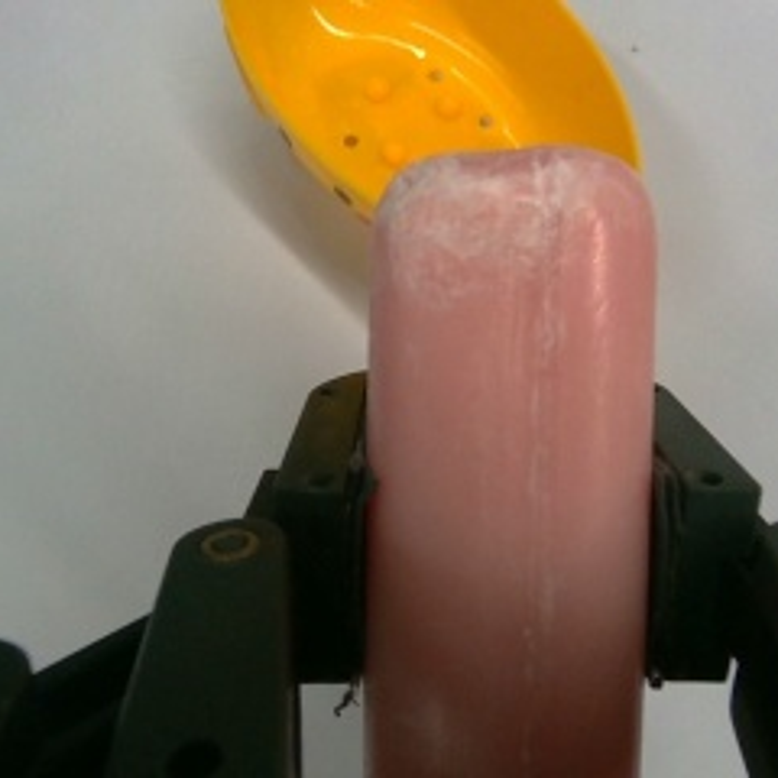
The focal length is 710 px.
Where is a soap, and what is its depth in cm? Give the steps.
Position in the image: (513, 231)
Opposite edges: (370, 460), (649, 464)
Span in the image = √((649 - 370)² + (464 - 460)²) = 279 px
True span ≈ 3.0 cm
Distance from the camera = focal length · true span / span in the image = 710 · 3.0 / 279 = 7.6 cm
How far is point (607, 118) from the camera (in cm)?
19.2
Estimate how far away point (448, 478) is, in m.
0.074
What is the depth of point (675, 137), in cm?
22.3
